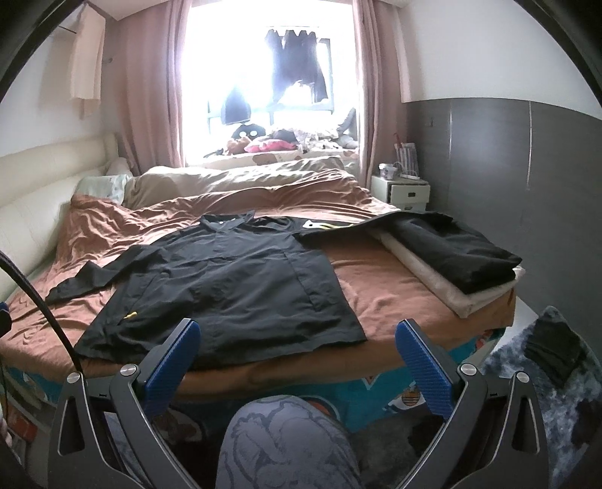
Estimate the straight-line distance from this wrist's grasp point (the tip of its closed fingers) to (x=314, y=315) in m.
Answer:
0.261

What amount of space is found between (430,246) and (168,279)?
0.593 m

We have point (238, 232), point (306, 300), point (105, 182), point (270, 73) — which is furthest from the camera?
point (270, 73)

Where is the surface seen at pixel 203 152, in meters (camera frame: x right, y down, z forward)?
(-0.954, -1.038, 2.099)

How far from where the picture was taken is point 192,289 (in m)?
0.436

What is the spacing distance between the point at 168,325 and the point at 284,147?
6.191 feet

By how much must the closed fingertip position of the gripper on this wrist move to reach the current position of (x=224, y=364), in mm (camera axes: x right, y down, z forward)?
(-103, 109, 162)

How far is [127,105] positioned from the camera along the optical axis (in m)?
1.287

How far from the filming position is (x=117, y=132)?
1.377m

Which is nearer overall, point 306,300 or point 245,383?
point 245,383

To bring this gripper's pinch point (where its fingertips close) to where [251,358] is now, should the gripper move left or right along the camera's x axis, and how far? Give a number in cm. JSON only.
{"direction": "left", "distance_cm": 6.6}

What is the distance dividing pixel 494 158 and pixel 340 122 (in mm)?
1488

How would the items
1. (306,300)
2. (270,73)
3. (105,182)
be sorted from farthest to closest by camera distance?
(270,73) → (105,182) → (306,300)

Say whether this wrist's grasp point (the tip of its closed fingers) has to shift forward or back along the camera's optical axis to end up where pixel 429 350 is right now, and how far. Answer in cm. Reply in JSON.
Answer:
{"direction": "back", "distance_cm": 4.6}

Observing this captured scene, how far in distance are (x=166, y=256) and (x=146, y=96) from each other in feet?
5.457

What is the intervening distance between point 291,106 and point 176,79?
134.3 centimetres

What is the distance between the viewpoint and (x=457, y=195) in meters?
1.429

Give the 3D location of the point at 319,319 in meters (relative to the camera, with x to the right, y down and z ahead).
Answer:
(0.032, 0.098, 0.369)

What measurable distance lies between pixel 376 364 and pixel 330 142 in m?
2.108

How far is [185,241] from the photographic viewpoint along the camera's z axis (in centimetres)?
76.3

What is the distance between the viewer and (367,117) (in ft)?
5.436

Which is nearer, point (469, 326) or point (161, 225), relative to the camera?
point (469, 326)

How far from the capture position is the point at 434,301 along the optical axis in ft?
1.348

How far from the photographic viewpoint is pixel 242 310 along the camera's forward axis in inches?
15.46

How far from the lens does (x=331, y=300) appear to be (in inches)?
16.65

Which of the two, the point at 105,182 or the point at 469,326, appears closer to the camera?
the point at 469,326

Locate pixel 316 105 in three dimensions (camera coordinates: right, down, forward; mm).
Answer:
(199, -1698, 2319)
